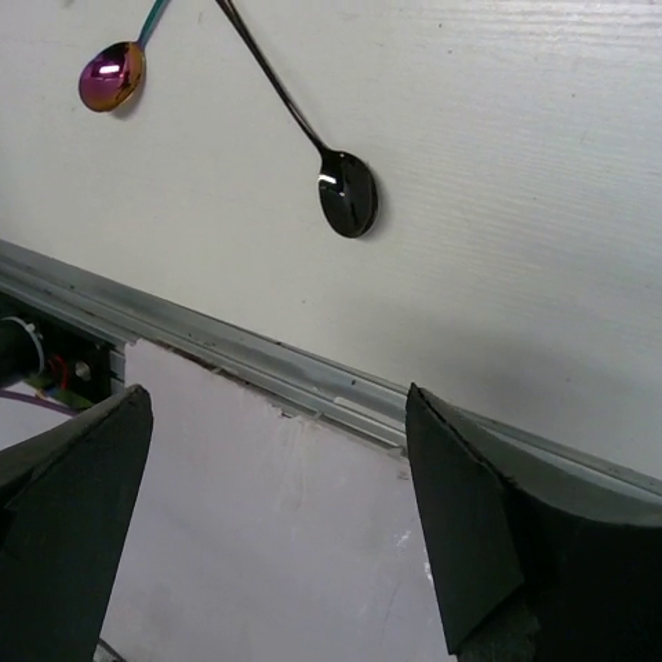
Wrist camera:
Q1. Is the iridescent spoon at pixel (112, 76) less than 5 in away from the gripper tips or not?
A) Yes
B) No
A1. B

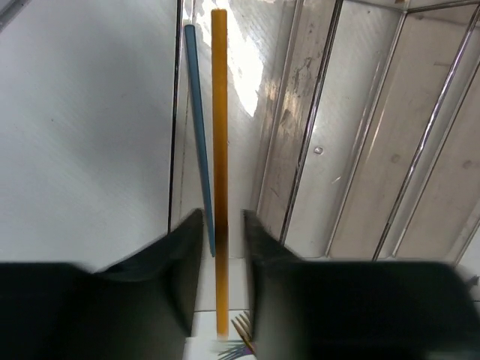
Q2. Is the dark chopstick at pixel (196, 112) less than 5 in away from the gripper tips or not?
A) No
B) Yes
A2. B

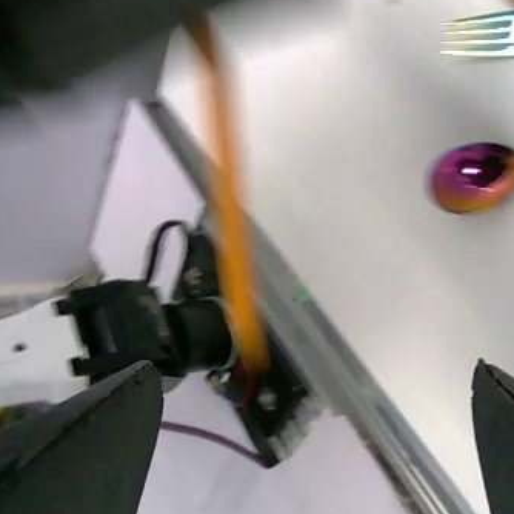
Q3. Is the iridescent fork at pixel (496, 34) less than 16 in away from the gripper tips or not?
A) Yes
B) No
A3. A

